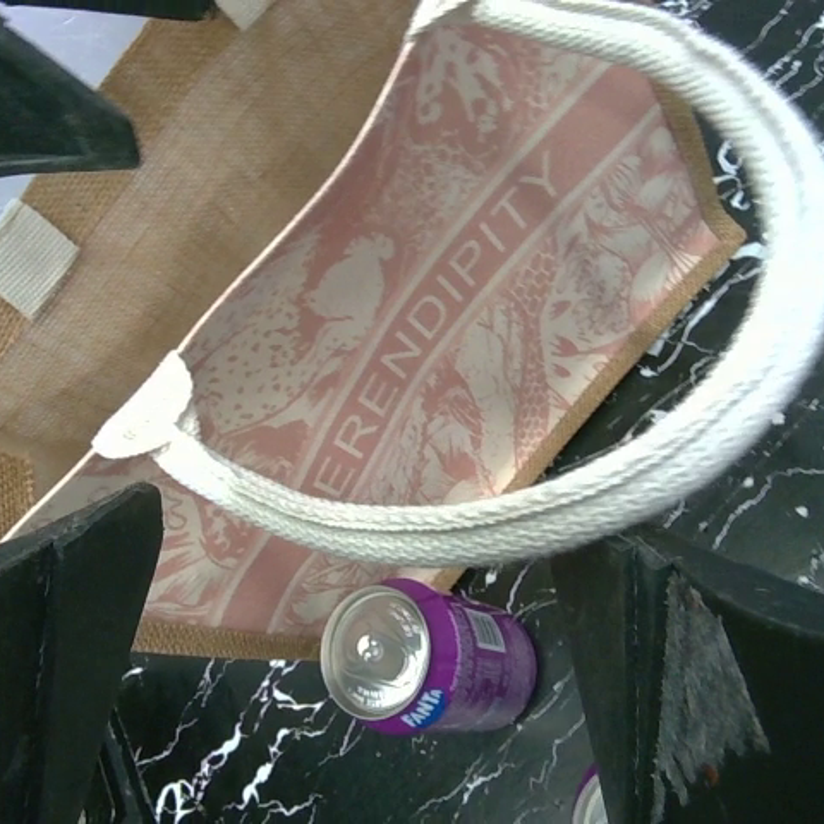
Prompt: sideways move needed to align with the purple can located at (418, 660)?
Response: 1.9 cm to the right, approximately.

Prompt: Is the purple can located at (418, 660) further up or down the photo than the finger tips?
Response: In the photo, the purple can located at (418, 660) appears further down.

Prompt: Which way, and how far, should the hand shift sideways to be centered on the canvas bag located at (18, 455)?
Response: 15.1 cm to the left, approximately.

